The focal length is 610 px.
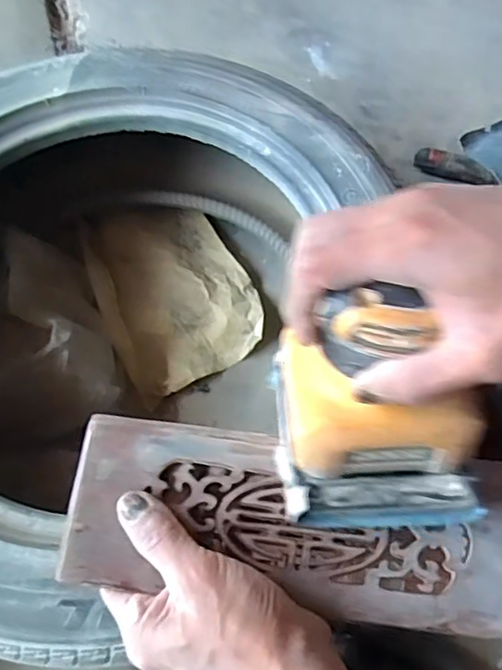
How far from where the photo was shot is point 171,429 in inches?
14.42

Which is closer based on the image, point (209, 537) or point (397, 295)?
point (397, 295)

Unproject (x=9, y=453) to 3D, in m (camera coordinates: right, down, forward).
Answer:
(-0.261, 0.127, 0.669)

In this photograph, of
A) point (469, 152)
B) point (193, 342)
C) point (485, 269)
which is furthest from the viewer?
point (469, 152)

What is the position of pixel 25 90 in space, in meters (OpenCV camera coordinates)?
(-0.237, -0.258, 0.631)

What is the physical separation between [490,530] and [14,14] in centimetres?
102.3

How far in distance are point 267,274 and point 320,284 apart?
52.9 centimetres

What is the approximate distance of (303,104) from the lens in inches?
24.64

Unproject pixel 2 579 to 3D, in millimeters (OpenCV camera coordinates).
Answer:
(-179, 176, 450)

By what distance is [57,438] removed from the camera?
680 mm

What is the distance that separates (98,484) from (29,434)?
0.358 m

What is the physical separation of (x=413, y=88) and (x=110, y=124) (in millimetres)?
498

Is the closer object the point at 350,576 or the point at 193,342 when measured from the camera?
the point at 350,576

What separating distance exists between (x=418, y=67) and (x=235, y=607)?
87.7 cm

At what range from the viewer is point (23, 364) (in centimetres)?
67.6

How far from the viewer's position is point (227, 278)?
76.5 cm

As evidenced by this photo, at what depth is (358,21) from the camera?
957 mm

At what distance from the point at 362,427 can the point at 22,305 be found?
511 mm

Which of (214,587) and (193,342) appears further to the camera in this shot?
(193,342)

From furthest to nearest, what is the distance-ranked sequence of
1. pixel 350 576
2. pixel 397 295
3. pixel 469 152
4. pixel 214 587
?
pixel 469 152 → pixel 350 576 → pixel 214 587 → pixel 397 295

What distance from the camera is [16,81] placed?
2.076 ft

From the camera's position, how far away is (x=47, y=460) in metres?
0.676

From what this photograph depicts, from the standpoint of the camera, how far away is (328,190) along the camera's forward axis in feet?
1.940
